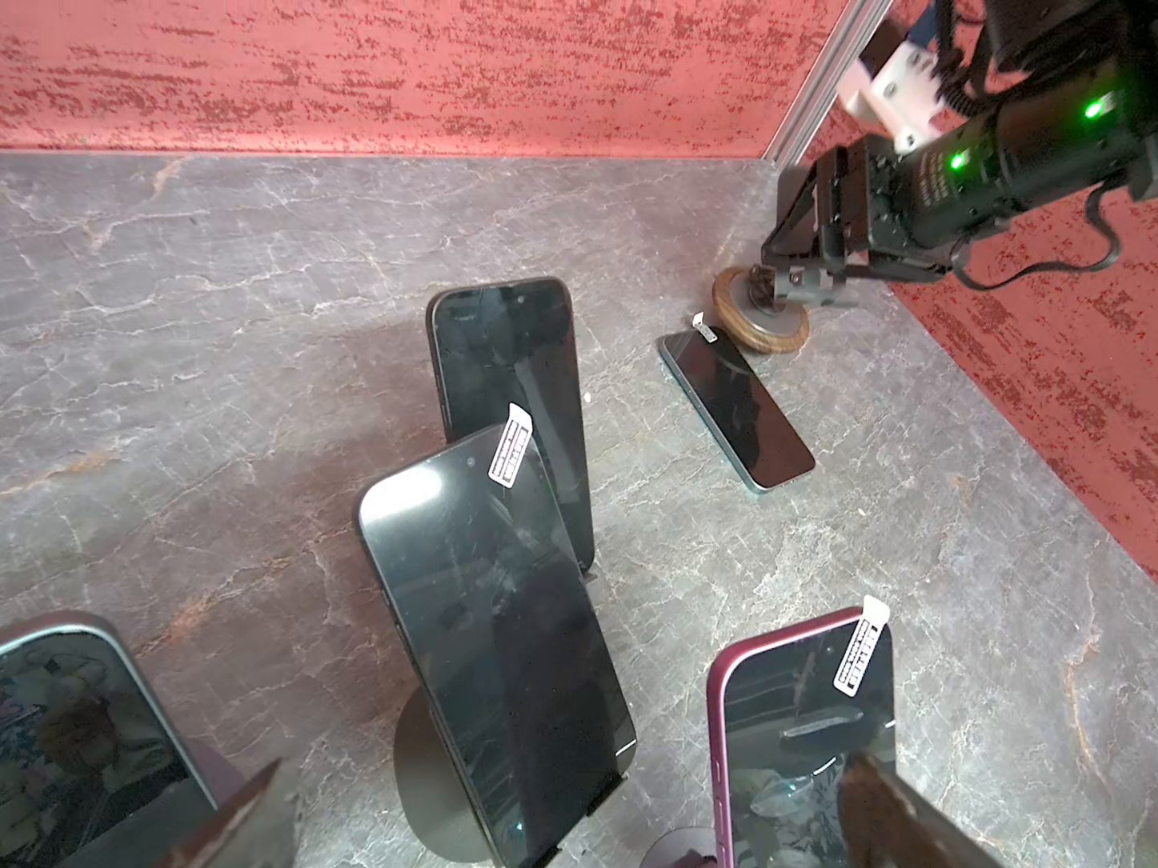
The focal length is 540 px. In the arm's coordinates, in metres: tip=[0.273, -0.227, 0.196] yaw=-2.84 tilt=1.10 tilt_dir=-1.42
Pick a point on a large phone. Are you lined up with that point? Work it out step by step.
Large phone: at (462, 528)
Going straight down, the gripper lands at: (449, 850)
Error right in the picture ≈ -0.018 m, after correcting for the viewing angle (in raw pixels, the point is right of the landing spot)
Error up in the picture ≈ 0.082 m
Picture right, in the arm's axes = (cos(yaw), sin(yaw)) = (cos(-2.84), sin(-2.84)) = (-0.955, -0.297)
Picture up, in the arm's axes = (-sin(yaw), cos(yaw)) = (0.297, -0.955)
Move = error right * picture right + error up * picture up = -0.018 * (-0.955, -0.297) + 0.082 * (0.297, -0.955) = (0.042, -0.073) m
Goal = tip + move = (0.273, -0.227) + (0.042, -0.073) = (0.315, -0.300) m
Distance to move = sqrt(0.042^2 + (-0.073)^2) = 0.084 m
Lined up (within 0.02 m)? 0.084 >= 0.02, so no
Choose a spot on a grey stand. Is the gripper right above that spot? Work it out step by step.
Grey stand: at (435, 802)
Going straight down, the gripper lands at: (449, 850)
Error right in the picture ≈ -0.008 m
Error up in the picture ≈ 0.018 m
Picture right, in the arm's axes = (cos(yaw), sin(yaw)) = (cos(-2.84), sin(-2.84)) = (-0.955, -0.297)
Picture up, in the arm's axes = (-sin(yaw), cos(yaw)) = (0.297, -0.955)
Move = error right * picture right + error up * picture up = -0.008 * (-0.955, -0.297) + 0.018 * (0.297, -0.955) = (0.013, -0.015) m
Goal = tip + move = (0.273, -0.227) + (0.013, -0.015) = (0.286, -0.242) m
Distance to move = sqrt(0.013^2 + (-0.015)^2) = 0.01985 m
Lined up (within 0.02 m)? 0.01985 < 0.02, so yes
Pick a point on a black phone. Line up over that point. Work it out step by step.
Black phone: at (755, 434)
Going straight down, the gripper lands at: (449, 850)
Error right in the picture ≈ 0.206 m
Error up in the picture ≈ 0.256 m
Picture right, in the arm's axes = (cos(yaw), sin(yaw)) = (cos(-2.84), sin(-2.84)) = (-0.955, -0.297)
Picture up, in the arm's axes = (-sin(yaw), cos(yaw)) = (0.297, -0.955)
Move = error right * picture right + error up * picture up = 0.206 * (-0.955, -0.297) + 0.256 * (0.297, -0.955) = (-0.121, -0.306) m
Goal = tip + move = (0.273, -0.227) + (-0.121, -0.306) = (0.152, -0.533) m
Distance to move = sqrt((-0.121)^2 + (-0.306)^2) = 0.329 m
Lined up already (within 0.02 m)? 0.329 >= 0.02, so no
